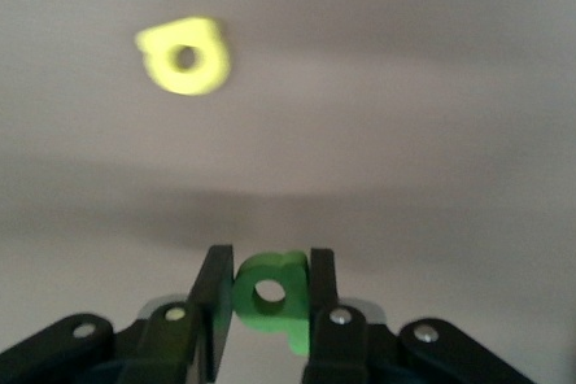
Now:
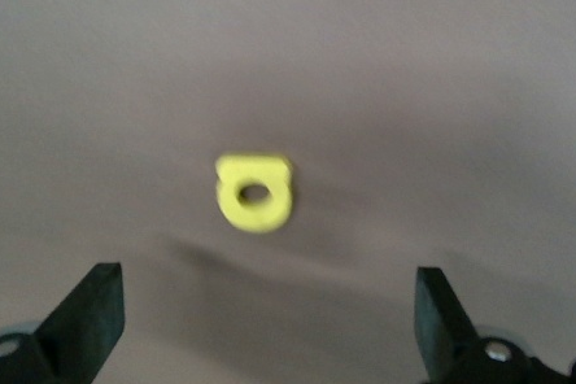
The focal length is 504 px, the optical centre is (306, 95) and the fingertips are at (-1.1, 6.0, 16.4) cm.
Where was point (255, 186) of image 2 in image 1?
[186, 50]
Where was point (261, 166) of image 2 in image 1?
[181, 28]
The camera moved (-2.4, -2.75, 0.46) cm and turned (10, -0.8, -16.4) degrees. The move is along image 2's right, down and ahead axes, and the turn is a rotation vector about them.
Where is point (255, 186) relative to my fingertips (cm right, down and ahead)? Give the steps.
Match in image 1: (186, 50)
Lens distortion: small
With the camera's turn undone = (186, 50) rotated by (-10, 0.8, 16.4) degrees = (199, 106)
Shift in y = 106 - 186 = -80 px
Pixels from centre = 106 - 95 = 11 px
Depth = (focal length * move down - pixels from centre * move ahead) / shift = (504 * (-2.75) - 11 * 0.46) / (-80) = (-1386 - 5.06) / (-80) = -1391.06 / (-80) = 17.4 cm
Right of the camera = (x - centre x) * depth / focal length = (255 - 306) * 17.4 / 504 = -1.8 cm
Down from the camera = (y - centre y) * depth / focal length = (186 - 95) * 17.4 / 504 = 3.1 cm
From the fingertips = (right, down, depth) - fingertips = (-1.8, 3.1, 17.4) - (-1.1, 6.0, 16.4) = (-0.7, -2.9, 1.0) cm
Is that point where the fingertips would close? no
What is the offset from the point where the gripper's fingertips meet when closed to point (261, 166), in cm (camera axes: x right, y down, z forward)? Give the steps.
Match in image 1: (181, 28)
Lens distortion: small
With the camera's turn undone = (181, 28) rotated by (-10, 0.8, 16.4) degrees = (201, 84)
Shift in y = 84 - 166 = -82 px
Pixels from centre = 84 - 95 = -11 px
Depth = (focal length * move down - pixels from centre * move ahead) / shift = (504 * (-2.75) - (-11) * 0.46) / (-82) = (-1386 - (-5.06)) / (-82) = -1380.94 / (-82) = 16.8 cm
Right of the camera = (x - centre x) * depth / focal length = (261 - 306) * 16.8 / 504 = -1.5 cm
Down from the camera = (y - centre y) * depth / focal length = (166 - 95) * 16.8 / 504 = 2.4 cm
From the fingertips = (right, down, depth) - fingertips = (-1.5, 2.4, 16.8) - (-1.1, 6.0, 16.4) = (-0.4, -3.6, 0.4) cm
Is that point where the fingertips would close? no
